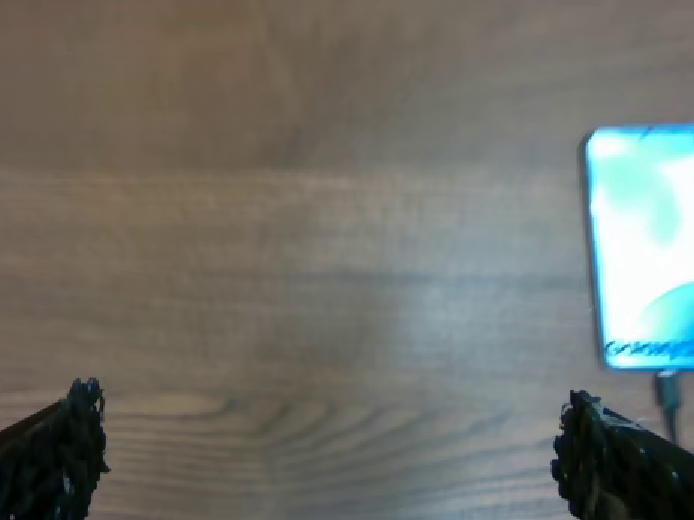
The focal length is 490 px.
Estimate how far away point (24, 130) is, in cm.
38.8
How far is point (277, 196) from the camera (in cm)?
35.3
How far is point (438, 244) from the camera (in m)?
0.334
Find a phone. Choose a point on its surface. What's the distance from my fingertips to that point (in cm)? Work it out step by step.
Where the fingertips would meet: at (332, 423), depth: about 9.5 cm
Phone: at (663, 316), depth: about 30.3 cm
Forward = object depth - fingertip depth = 30.3 - 9.5 = 20.8 cm
Right of the fingertips: about 20.6 cm
Down from the fingertips: about 0.7 cm
Total distance = sqrt(forward^2 + right^2 + down^2) = sqrt(20.8^2 + 20.6^2 + 0.7^2) = 29.3 cm
